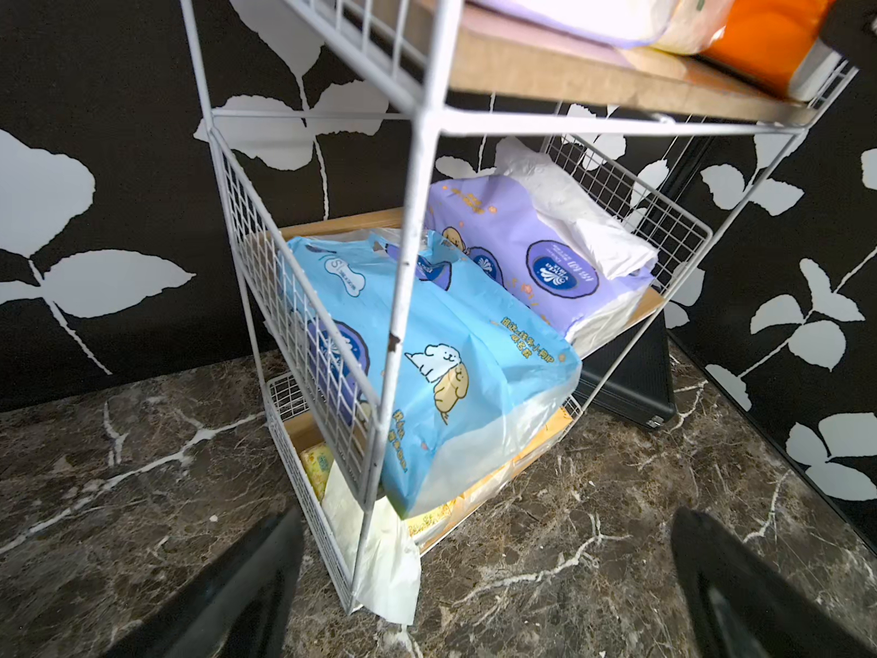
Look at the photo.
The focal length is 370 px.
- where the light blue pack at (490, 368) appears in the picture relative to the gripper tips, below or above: above
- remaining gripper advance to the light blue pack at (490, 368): 7.2 centimetres
